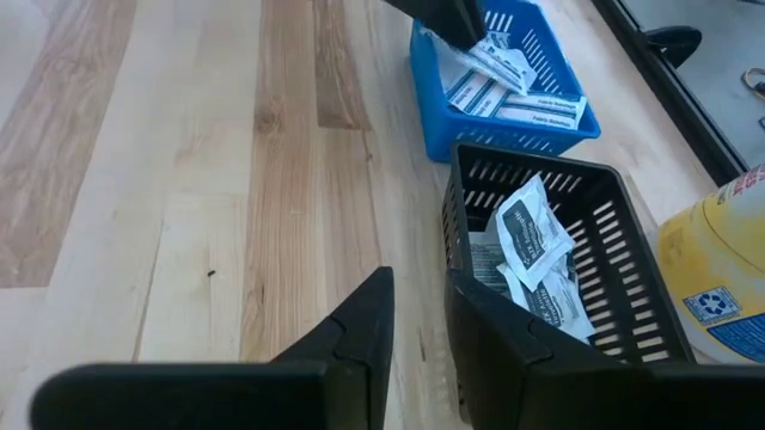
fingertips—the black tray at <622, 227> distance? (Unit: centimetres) 17.1 cm
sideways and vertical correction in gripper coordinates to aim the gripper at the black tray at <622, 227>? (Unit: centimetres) right: 12.6 cm and down: 2.7 cm
